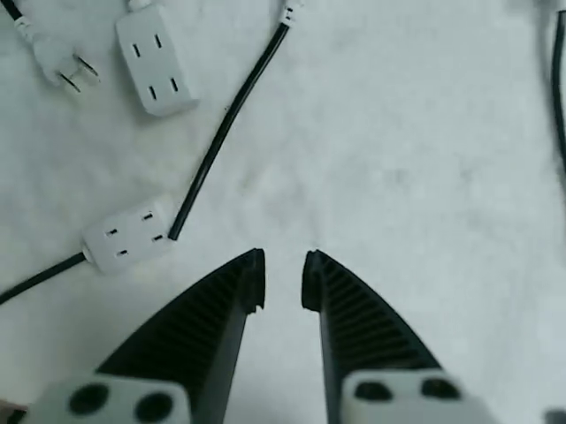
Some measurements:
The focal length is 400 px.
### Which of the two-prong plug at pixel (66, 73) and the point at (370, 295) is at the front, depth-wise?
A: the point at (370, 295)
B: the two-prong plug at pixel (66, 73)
A

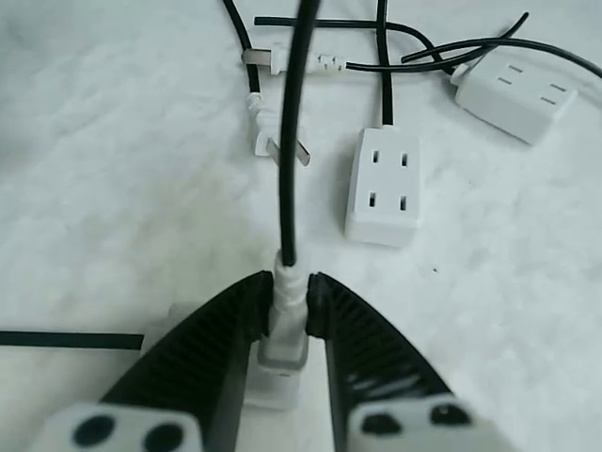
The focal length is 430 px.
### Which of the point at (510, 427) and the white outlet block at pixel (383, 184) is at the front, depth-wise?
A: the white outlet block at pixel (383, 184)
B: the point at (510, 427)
B

